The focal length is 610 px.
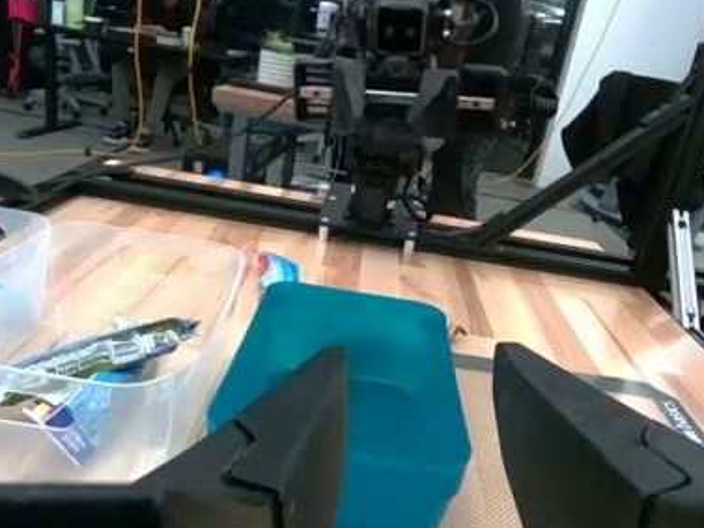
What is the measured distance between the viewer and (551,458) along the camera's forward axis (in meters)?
0.078

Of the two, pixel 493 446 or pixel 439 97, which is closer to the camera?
pixel 493 446

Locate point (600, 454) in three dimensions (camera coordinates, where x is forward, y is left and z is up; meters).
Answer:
(0.065, -0.027, -0.021)

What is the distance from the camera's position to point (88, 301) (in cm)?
51.0

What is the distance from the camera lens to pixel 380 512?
28.4cm

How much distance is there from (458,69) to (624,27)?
357.4cm

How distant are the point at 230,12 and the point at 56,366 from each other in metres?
3.488

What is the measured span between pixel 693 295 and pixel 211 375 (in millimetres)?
553

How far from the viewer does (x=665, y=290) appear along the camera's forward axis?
0.750m

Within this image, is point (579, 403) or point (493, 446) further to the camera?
point (493, 446)

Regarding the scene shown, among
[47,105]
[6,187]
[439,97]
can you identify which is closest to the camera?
[439,97]

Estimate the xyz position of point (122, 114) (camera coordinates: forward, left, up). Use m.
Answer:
(3.750, 1.406, 0.916)

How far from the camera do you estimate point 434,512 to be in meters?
0.282

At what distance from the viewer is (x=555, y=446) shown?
0.077 m

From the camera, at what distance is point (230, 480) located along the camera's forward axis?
0.061m

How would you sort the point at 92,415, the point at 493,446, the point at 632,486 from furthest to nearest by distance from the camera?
the point at 493,446 → the point at 92,415 → the point at 632,486

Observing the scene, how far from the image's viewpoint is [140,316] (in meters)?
0.499

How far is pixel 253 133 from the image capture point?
2.136 m

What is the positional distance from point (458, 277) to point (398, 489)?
0.448 meters

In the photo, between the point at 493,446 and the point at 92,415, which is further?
the point at 493,446

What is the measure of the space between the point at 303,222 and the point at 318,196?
11.4 centimetres

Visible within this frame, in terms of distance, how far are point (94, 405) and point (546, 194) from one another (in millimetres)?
600

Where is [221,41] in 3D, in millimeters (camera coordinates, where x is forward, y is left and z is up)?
(3488, 746, 1272)
